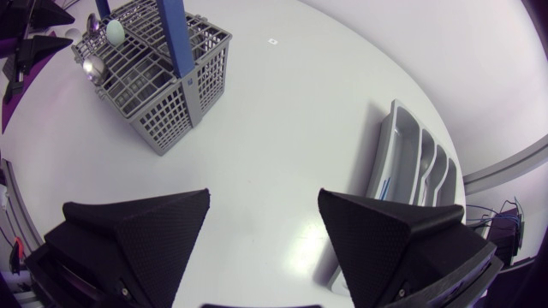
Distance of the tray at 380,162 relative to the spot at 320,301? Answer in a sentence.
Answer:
distance from the spot at 320,301 to the tray at 380,162 is roughly 239 mm
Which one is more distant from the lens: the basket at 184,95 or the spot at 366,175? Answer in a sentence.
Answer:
In terms of distance to the camera, between the basket at 184,95 and the spot at 366,175 the larger belongs to the spot at 366,175.
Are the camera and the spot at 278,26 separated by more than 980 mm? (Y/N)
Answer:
N
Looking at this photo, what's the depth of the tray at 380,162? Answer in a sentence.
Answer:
The picture puts the tray at 380,162 at a depth of 272 mm.
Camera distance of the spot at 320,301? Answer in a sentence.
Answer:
The estimated depth of the spot at 320,301 from the camera is 215 mm.
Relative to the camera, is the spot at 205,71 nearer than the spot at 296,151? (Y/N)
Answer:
Y
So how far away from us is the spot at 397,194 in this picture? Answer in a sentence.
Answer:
The spot at 397,194 appears at a camera distance of 286 mm.
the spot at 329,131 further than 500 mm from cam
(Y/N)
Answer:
N
